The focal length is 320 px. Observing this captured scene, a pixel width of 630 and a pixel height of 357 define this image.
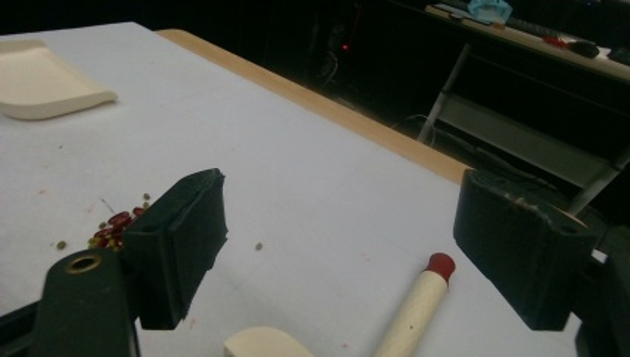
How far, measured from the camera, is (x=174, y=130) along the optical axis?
14.35 inches

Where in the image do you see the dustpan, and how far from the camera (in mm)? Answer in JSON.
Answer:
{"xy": [46, 84], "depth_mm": 379}

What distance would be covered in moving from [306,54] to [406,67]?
533mm

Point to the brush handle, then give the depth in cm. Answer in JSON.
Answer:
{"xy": [416, 305], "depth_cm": 23.8}

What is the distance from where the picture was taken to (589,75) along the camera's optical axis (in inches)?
34.51

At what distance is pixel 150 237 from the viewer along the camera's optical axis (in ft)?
0.207

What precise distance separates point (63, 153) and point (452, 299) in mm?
372

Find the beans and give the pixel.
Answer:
(115, 226)

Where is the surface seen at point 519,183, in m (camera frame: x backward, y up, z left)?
(-1.634, -0.028, -1.042)

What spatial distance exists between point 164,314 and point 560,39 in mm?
1474

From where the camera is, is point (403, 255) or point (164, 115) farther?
point (164, 115)

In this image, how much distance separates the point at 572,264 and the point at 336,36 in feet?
6.460

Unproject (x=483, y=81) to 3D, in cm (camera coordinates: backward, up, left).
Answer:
(-147.8, 44.7, -77.8)

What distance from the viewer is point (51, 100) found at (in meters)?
0.357

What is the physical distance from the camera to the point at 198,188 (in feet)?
0.277

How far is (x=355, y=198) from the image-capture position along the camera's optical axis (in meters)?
0.340

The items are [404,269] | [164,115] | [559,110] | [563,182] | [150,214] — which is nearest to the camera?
[150,214]

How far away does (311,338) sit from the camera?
0.711ft

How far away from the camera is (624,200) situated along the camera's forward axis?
1393mm

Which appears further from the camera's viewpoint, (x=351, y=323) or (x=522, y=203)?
(x=351, y=323)
